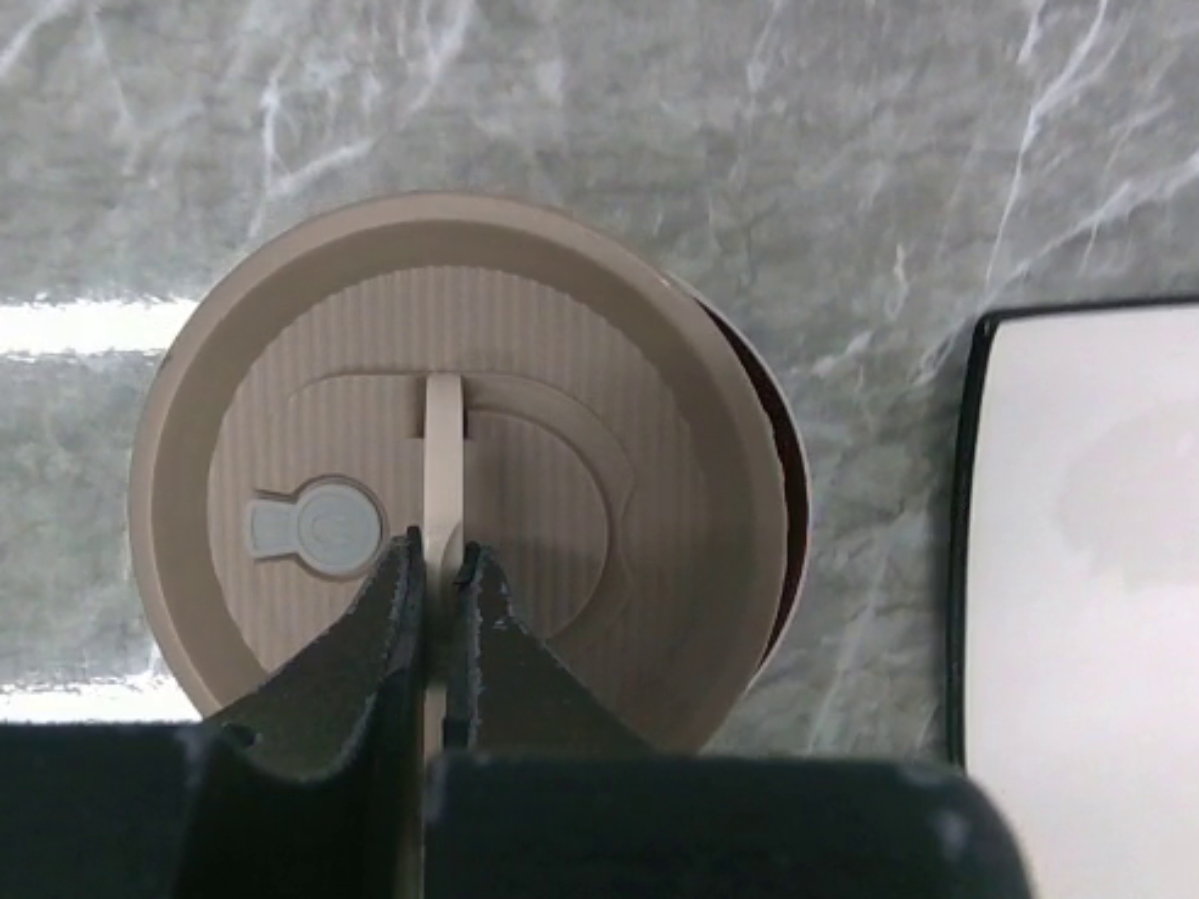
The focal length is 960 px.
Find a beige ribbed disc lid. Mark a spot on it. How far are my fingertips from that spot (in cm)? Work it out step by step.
Where the fingertips would meet: at (453, 563), depth ≈ 14.9 cm
Beige ribbed disc lid: at (622, 473), depth ≈ 17.0 cm
Forward = object depth − fingertip depth = 17.0 − 14.9 = 2.1 cm
Right of the fingertips ≈ 2.9 cm
Down from the fingertips ≈ -1.3 cm
Total distance = √(forward² + right² + down²) = √(2.1² + 2.9² + (-1.3)²) = 3.8 cm
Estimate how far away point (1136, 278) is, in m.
0.26
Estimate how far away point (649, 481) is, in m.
0.17
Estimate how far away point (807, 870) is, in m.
0.03
